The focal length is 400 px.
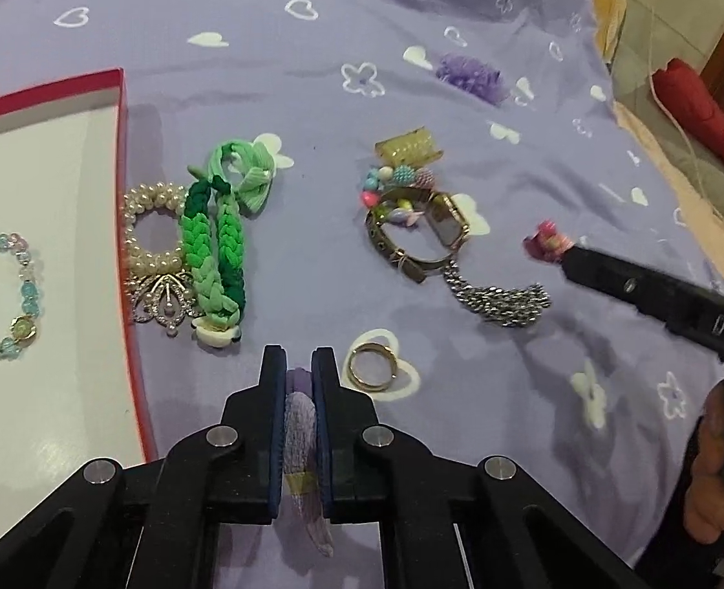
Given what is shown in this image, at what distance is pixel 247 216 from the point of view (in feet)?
0.682

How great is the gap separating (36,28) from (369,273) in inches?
14.44

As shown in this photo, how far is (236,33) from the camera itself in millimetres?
290

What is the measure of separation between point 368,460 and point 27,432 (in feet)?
0.464

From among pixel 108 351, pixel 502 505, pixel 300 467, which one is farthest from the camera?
pixel 108 351

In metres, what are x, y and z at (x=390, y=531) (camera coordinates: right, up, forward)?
(0.007, -0.041, 0.061)

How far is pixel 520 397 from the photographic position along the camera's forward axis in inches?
7.69

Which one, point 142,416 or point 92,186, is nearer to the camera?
point 142,416

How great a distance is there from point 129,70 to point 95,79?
52mm

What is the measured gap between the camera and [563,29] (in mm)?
566

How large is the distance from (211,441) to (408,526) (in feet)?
0.139

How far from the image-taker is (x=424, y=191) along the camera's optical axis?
25.0 cm

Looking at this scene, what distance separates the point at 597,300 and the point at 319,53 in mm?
316

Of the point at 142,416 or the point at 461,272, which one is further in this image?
the point at 461,272

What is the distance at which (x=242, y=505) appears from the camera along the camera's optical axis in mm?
64

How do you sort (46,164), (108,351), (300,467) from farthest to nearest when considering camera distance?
(46,164) → (108,351) → (300,467)

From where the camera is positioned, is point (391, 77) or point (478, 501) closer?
point (478, 501)

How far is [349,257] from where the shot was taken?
0.714 ft

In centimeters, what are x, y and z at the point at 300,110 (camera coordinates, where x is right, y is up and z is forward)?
(-4.2, 13.4, 26.7)

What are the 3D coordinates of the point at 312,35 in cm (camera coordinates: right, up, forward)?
(-4.0, 25.3, 33.1)

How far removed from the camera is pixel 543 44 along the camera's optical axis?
21.38 inches

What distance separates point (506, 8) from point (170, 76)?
545mm

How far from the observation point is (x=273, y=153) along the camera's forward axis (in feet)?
0.780
